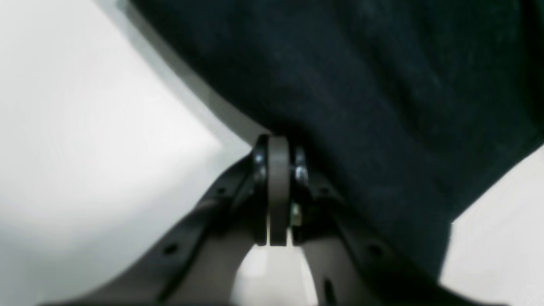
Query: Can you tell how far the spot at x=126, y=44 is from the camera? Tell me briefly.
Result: The spot at x=126, y=44 sits about 12.2 cm away.
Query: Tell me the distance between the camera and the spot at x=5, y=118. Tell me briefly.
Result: Maybe 11.7 cm.
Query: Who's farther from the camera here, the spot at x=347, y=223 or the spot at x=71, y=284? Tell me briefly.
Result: Probably the spot at x=71, y=284.
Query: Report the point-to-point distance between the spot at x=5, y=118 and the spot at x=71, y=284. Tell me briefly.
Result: 8.1 cm
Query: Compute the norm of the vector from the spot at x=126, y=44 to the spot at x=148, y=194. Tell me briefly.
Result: Close to 7.1 cm.
